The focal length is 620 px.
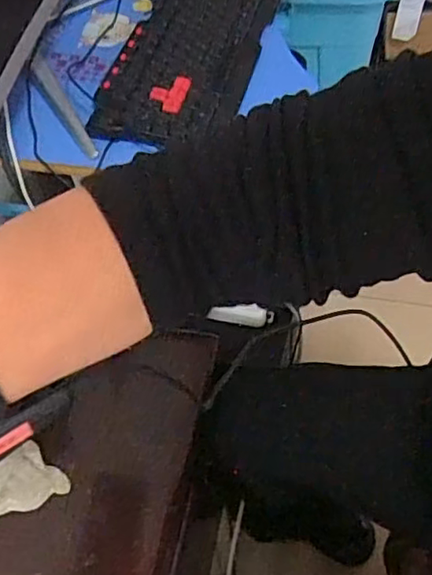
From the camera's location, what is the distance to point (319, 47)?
1256 millimetres

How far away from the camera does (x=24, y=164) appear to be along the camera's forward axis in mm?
669

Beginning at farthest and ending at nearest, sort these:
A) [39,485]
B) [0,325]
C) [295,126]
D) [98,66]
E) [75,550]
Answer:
1. [98,66]
2. [75,550]
3. [39,485]
4. [295,126]
5. [0,325]

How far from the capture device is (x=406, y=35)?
145.1cm

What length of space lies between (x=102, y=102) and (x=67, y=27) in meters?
0.187

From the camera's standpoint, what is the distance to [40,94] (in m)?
0.700

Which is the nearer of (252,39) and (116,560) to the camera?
(116,560)

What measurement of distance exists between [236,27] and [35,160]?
0.990ft

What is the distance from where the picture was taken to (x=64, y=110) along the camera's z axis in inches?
27.03

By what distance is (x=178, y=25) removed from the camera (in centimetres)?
74.0

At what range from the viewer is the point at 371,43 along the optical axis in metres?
1.291

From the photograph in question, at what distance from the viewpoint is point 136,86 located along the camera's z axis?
68.6cm

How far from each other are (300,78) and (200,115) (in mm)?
153

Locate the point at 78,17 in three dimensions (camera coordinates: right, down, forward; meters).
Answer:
(-0.179, -0.353, 0.803)

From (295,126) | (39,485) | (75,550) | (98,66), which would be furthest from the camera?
(98,66)

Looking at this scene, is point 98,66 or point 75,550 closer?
point 75,550

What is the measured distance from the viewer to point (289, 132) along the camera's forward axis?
284mm

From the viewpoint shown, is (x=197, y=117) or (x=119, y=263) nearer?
(x=119, y=263)

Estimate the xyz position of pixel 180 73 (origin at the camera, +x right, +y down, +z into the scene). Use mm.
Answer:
(-40, -246, 698)

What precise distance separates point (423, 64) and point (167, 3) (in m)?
0.611

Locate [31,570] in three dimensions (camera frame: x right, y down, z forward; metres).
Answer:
(-0.173, 0.266, 0.619)

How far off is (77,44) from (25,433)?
1.937ft

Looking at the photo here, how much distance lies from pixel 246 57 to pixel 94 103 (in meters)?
0.193
